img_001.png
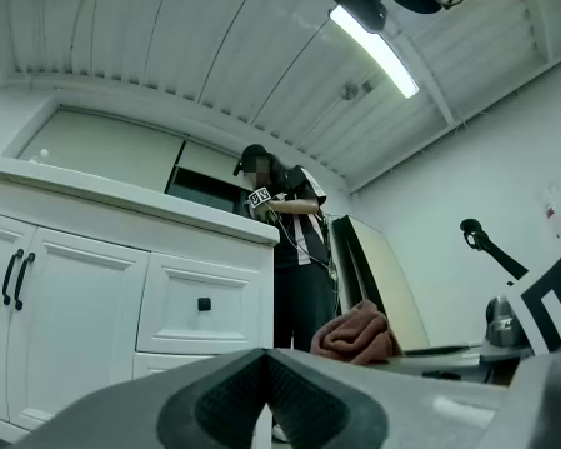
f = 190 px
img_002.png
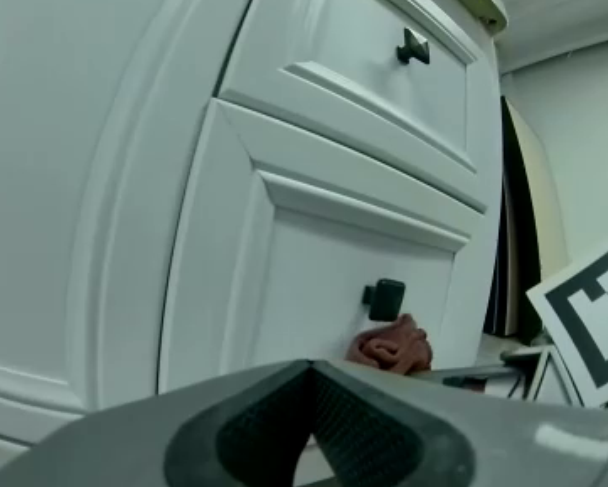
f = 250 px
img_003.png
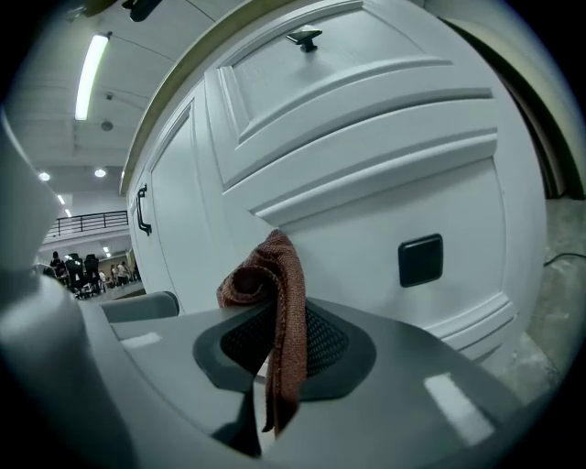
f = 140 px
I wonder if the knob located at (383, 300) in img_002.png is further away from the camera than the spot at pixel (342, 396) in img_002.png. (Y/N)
Y
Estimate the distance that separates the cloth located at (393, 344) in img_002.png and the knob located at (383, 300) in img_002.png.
0.03 m
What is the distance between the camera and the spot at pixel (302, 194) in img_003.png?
0.10 m from the camera.
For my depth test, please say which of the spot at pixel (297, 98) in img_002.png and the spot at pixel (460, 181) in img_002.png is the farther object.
I'd go with the spot at pixel (460, 181) in img_002.png.
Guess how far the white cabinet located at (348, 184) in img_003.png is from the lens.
Close to 0.09 m.
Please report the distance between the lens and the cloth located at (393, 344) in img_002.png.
0.17 m.
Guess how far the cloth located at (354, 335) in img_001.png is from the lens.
Approximately 0.13 m.
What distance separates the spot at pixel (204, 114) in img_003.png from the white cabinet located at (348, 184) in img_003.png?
Straight line: 0.20 m.
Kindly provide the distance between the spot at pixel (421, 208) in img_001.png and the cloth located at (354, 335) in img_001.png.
Roughly 2.96 m in a straight line.
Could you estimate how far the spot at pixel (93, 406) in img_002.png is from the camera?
About 0.11 m.
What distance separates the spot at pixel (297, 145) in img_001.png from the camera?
Its depth is about 2.76 m.
